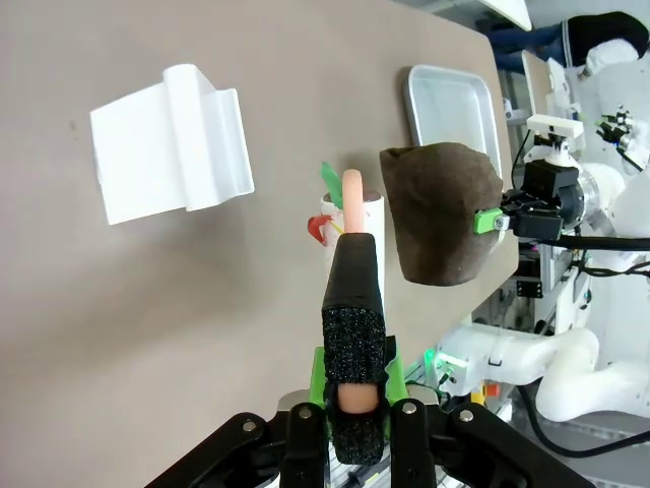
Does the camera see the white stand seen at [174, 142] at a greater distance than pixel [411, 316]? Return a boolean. false
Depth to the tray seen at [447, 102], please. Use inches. 24.1 in
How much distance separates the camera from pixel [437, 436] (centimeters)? 9.9 cm
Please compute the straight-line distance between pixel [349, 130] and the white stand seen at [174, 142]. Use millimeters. 270 mm
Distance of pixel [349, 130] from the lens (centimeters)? 46.3 cm
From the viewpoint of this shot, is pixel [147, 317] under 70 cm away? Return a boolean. true
